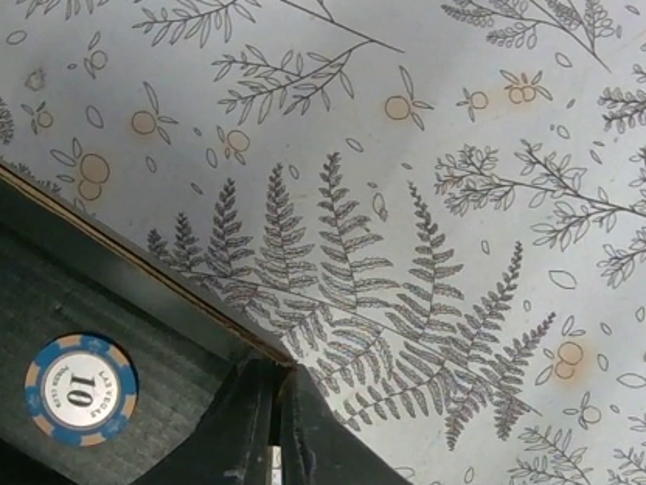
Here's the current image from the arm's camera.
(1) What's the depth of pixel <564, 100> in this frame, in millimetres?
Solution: 236 mm.
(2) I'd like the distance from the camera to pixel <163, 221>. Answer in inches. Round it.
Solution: 9 in.
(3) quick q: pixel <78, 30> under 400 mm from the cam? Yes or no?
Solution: Yes.
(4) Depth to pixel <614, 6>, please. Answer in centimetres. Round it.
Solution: 23 cm.
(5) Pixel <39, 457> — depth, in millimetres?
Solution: 237 mm.
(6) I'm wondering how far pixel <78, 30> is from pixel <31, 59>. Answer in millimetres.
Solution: 20 mm.
